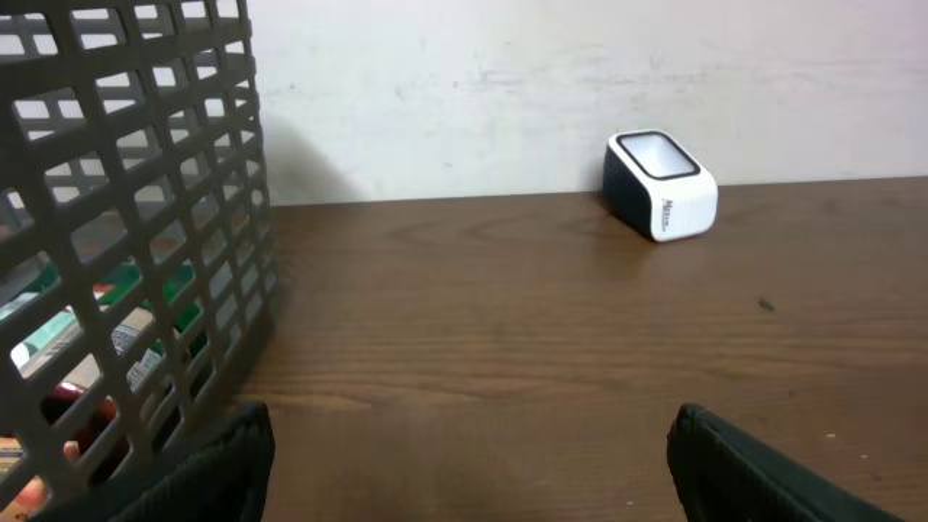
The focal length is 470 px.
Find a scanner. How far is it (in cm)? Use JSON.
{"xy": [661, 186], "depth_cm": 48.2}
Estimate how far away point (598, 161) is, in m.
0.610
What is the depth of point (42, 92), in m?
0.149
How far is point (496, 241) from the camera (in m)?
0.515
